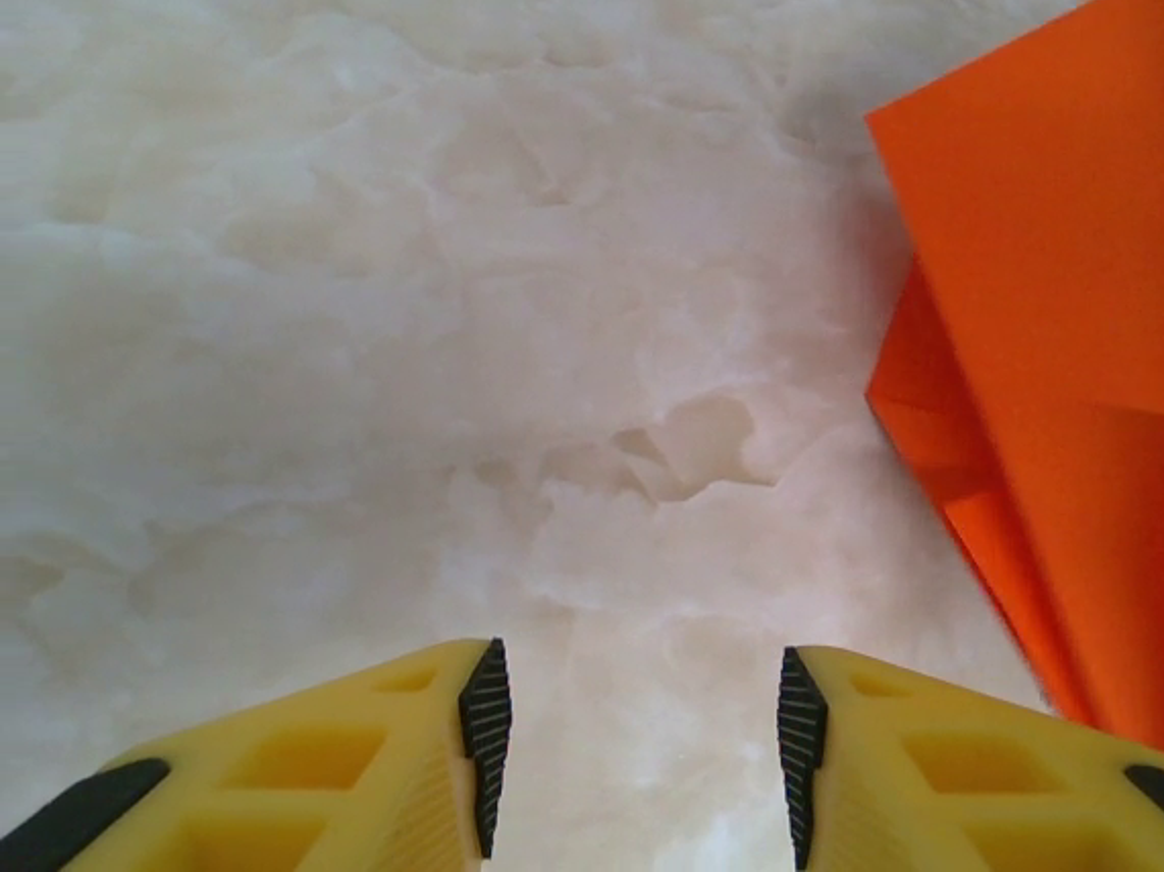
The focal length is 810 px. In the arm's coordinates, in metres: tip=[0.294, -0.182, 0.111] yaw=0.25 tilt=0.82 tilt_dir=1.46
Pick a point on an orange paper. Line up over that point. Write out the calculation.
Orange paper: pixel (1109, 365)
Going straight down, the gripper lands at: (491, 659)
Gap right in the picture ≈ 0.123 m
Gap up in the picture ≈ 0.064 m
Picture right, in the arm's axes = (cos(yaw), sin(yaw)) = (cos(0.25), sin(0.25)) = (0.969, 0.247)
Picture up, in the arm's axes = (-sin(yaw), cos(yaw)) = (-0.247, 0.969)
Move = gap right · picture right + gap up · picture up = 0.123 · (0.969, 0.247) + 0.064 · (-0.247, 0.969) = (0.103, 0.092) m
Target = tip + move = (0.294, -0.182) + (0.103, 0.092) = (0.397, -0.090) m
Distance to move = √(0.103² + 0.092²) = 0.138 m
Lined up before the move (within 0.02 m)? 0.138 ≥ 0.02, so no
